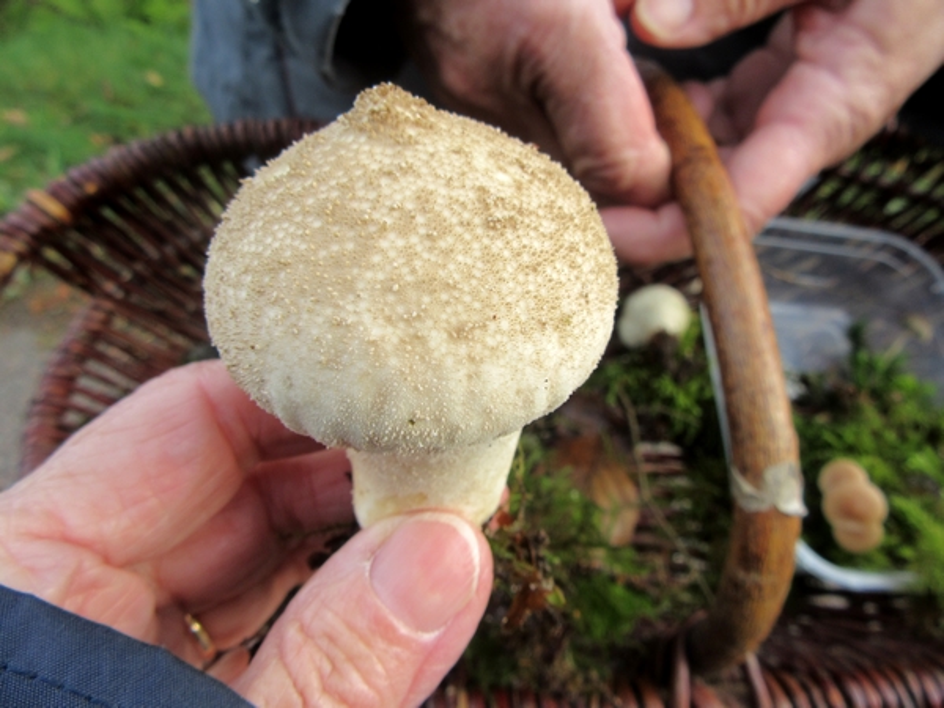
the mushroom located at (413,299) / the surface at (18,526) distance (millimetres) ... 106
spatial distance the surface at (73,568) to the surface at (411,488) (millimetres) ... 76
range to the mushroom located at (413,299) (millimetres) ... 129
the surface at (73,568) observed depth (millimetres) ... 174
